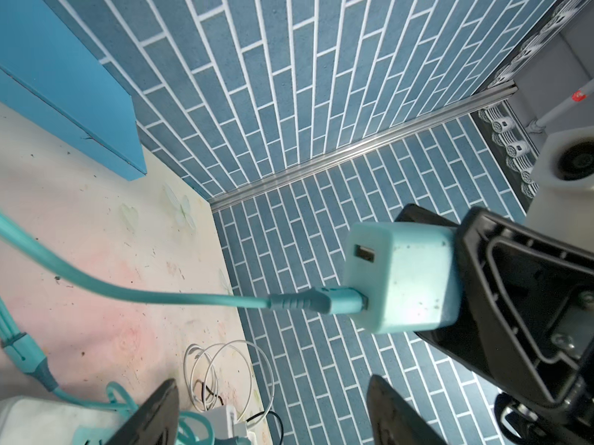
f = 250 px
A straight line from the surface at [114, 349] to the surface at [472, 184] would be 88 centimetres long.
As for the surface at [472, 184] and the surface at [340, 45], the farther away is the surface at [472, 184].
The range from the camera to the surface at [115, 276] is 25 centimetres.
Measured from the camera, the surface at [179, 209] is 49 centimetres away.
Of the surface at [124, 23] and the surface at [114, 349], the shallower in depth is the surface at [114, 349].
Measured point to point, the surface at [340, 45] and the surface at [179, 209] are 40 centimetres apart.
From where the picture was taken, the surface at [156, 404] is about 7 centimetres away.
